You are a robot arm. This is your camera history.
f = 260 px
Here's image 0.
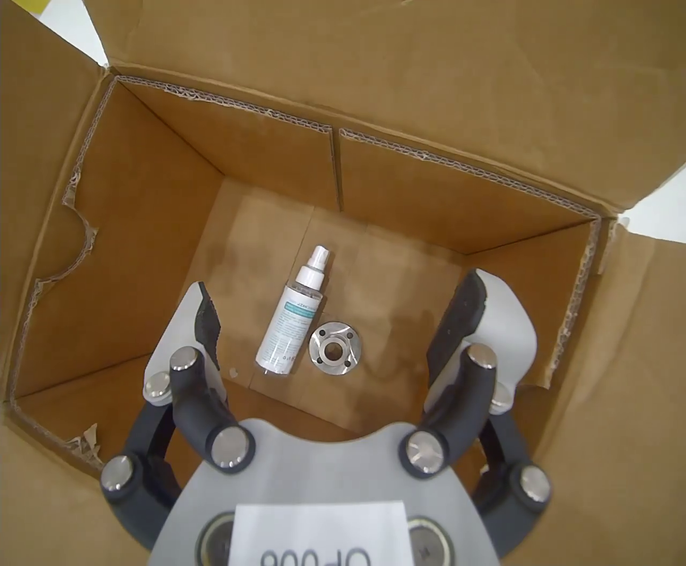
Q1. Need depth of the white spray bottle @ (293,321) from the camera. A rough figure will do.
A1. 24cm

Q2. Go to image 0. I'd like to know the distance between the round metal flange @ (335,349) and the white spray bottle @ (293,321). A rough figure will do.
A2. 6cm

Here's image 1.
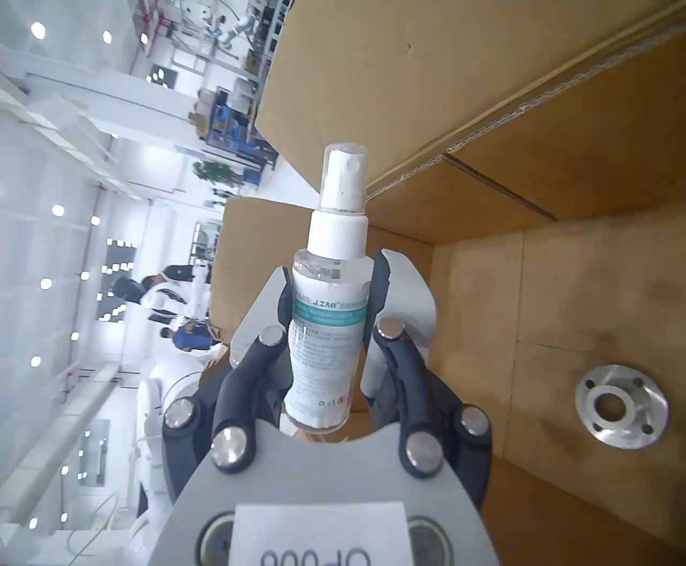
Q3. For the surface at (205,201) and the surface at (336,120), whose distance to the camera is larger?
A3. the surface at (205,201)

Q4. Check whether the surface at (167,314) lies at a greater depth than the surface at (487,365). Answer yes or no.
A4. yes

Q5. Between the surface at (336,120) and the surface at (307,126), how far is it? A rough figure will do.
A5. 3cm

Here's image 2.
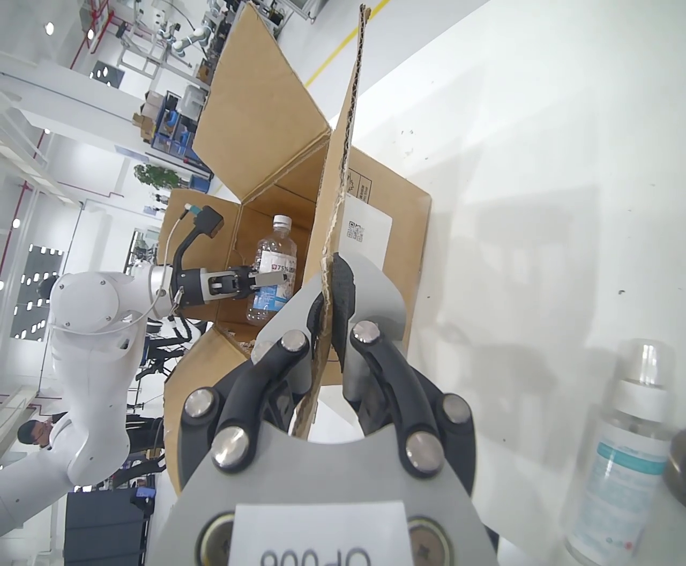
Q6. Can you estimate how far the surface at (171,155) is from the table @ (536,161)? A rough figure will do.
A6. 674cm

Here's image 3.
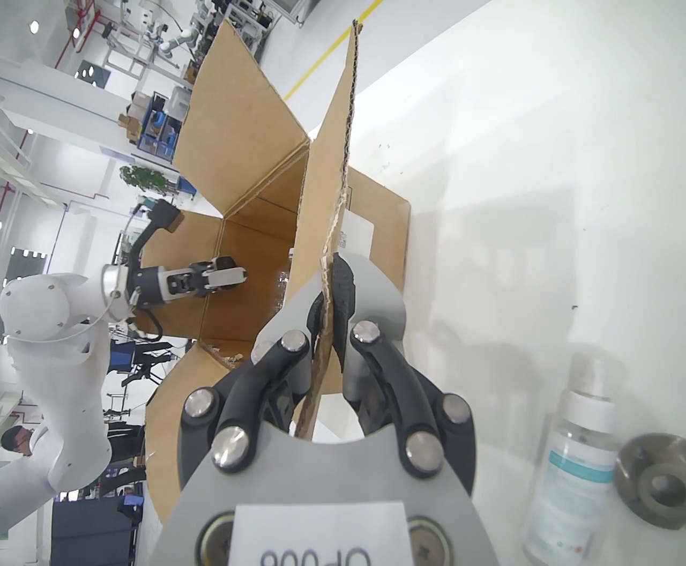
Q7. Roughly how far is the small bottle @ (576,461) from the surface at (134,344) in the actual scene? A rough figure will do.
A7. 465cm

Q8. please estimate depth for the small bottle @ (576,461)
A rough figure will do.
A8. 14cm

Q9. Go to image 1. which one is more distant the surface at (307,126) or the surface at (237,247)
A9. the surface at (237,247)

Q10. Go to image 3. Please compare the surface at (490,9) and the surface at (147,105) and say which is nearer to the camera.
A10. the surface at (490,9)

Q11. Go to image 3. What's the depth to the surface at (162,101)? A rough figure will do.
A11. 495cm

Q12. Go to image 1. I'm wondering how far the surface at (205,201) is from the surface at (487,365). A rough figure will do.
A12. 737cm

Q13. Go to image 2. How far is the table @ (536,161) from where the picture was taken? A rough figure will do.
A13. 23cm

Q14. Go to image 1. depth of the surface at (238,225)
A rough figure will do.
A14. 28cm

